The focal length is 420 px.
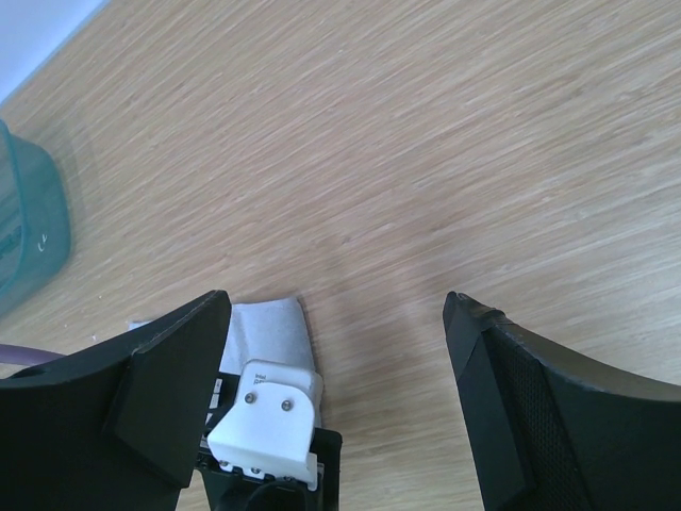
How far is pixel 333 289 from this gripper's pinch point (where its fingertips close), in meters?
0.232

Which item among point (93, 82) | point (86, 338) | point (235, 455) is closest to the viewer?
point (235, 455)

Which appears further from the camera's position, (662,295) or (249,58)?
(249,58)

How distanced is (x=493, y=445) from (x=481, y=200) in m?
0.252

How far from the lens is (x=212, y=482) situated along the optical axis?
0.245 m

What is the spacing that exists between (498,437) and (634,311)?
0.780 ft

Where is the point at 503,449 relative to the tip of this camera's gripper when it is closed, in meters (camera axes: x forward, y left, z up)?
(-0.051, -0.041, -0.028)

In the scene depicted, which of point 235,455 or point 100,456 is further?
point 235,455

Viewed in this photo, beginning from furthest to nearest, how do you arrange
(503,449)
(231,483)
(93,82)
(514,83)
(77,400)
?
(93,82), (514,83), (231,483), (503,449), (77,400)

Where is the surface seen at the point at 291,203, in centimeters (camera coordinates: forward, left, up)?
(40.9, 5.0, 5.0)

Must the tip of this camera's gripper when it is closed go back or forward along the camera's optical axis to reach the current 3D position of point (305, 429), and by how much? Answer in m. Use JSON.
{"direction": "forward", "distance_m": 0.056}

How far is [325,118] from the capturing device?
398mm

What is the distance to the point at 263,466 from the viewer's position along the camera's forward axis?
0.219 meters

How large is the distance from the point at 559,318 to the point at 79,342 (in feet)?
1.838

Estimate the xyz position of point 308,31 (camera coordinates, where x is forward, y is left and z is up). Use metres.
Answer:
(0.416, 0.034, 0.225)

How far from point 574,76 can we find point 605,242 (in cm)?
12.5

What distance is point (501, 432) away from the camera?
10.0 cm

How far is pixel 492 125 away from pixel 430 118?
51 mm

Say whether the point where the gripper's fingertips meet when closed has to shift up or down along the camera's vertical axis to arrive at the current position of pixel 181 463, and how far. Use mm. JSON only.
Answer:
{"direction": "down", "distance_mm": 38}

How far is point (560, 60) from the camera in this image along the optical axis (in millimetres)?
311

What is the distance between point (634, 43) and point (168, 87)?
1.537 ft

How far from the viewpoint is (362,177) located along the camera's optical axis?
37.6 cm

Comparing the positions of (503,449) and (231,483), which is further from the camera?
(231,483)

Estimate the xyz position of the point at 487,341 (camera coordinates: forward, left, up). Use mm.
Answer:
(110, -38, -23)

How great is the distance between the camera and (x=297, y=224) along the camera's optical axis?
0.404 meters

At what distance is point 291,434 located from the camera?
20.4 cm

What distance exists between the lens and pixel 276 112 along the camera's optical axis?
42.5 centimetres
